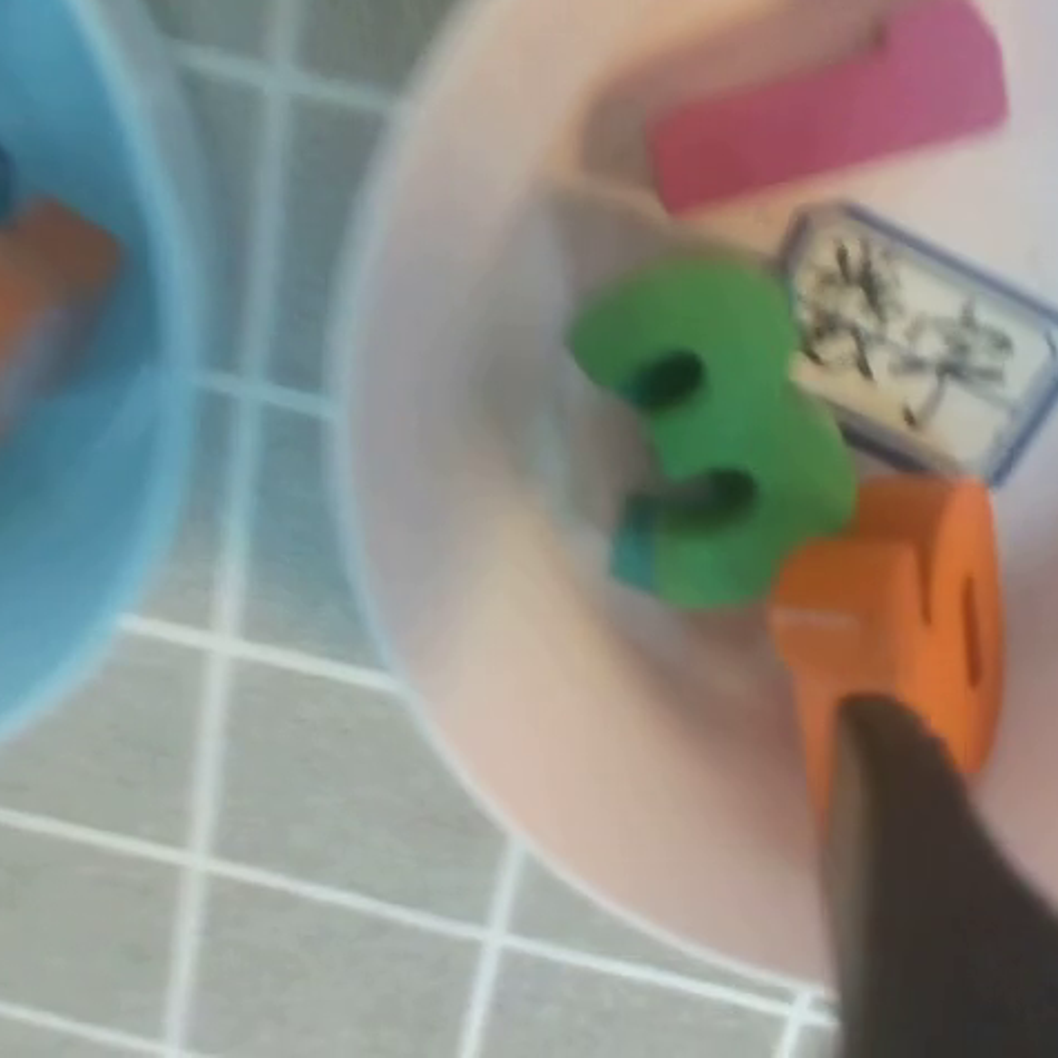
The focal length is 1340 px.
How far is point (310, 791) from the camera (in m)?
0.209
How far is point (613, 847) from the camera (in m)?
0.157
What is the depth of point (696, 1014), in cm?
21.5
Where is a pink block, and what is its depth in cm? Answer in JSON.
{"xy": [829, 103], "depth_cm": 14.8}
